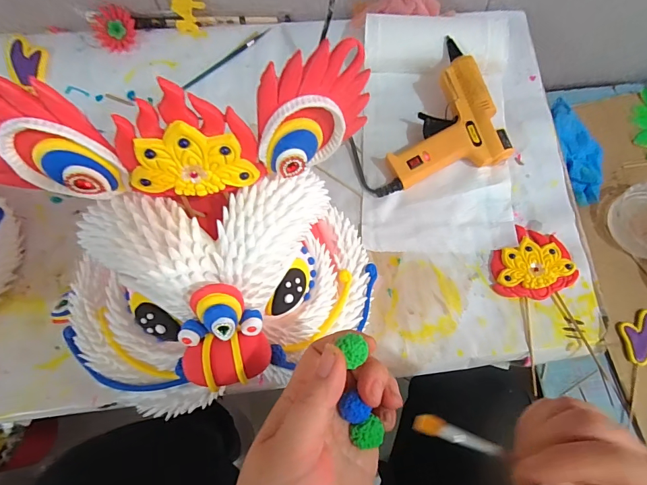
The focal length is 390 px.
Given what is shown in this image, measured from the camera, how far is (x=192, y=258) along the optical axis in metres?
0.247

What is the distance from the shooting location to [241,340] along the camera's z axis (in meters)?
0.247

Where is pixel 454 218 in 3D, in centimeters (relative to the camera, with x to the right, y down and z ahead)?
(13.7, -2.4, 39.5)

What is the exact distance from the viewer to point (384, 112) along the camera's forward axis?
45.1 cm

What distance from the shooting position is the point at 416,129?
17.29 inches

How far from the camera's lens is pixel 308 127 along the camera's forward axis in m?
0.242

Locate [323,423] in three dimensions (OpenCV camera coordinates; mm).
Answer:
(0, 86, 177)

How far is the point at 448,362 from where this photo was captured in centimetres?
34.3

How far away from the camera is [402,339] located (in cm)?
35.4

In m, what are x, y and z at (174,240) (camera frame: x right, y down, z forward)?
(-0.088, 0.000, 0.246)

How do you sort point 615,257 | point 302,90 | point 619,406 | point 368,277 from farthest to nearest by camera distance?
point 615,257 > point 619,406 > point 368,277 > point 302,90

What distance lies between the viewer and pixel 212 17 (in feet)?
1.682

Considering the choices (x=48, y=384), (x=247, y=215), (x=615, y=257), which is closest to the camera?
(x=247, y=215)

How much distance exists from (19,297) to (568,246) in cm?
54.4

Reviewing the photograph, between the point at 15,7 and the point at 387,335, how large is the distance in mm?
561

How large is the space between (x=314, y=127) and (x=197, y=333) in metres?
0.146

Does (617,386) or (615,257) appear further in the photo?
(615,257)

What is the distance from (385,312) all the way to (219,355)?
6.88 inches

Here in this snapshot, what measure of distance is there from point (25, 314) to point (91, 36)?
1.099 ft

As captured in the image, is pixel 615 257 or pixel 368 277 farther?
pixel 615 257

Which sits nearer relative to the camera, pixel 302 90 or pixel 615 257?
pixel 302 90

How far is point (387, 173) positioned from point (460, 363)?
0.208m

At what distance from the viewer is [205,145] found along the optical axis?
0.773 feet
